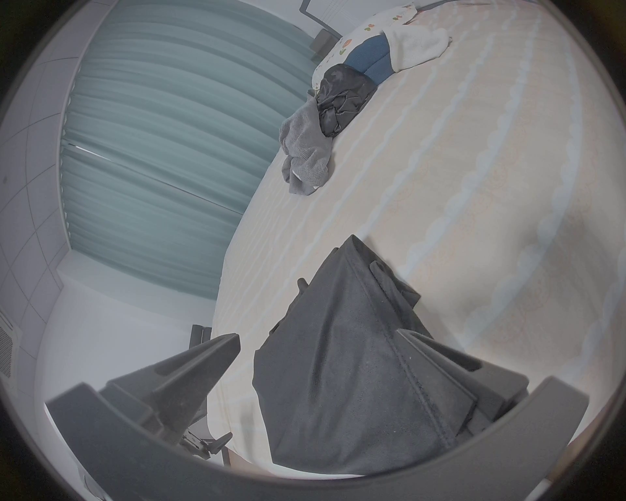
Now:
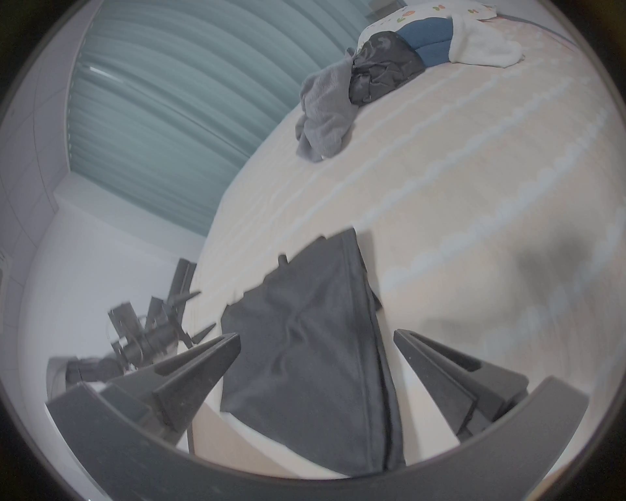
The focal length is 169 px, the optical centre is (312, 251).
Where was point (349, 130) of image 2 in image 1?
[331, 158]
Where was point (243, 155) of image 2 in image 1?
[236, 214]
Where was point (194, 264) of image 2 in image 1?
[208, 328]
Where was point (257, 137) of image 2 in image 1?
[245, 195]
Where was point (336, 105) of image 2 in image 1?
[314, 140]
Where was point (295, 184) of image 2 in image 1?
[296, 218]
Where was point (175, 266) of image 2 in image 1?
[189, 334]
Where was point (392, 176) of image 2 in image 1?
[382, 178]
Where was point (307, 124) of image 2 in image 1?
[294, 162]
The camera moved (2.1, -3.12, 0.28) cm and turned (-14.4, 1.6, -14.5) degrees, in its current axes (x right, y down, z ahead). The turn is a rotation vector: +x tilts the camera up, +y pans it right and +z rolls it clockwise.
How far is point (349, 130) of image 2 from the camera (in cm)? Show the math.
In image 1: (331, 158)
Lens distortion: too large to triangulate
Depth by eye ≈ 28.1 cm
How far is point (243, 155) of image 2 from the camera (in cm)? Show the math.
In image 1: (236, 214)
Lens distortion: too large to triangulate
Depth by eye ≈ 143.8 cm
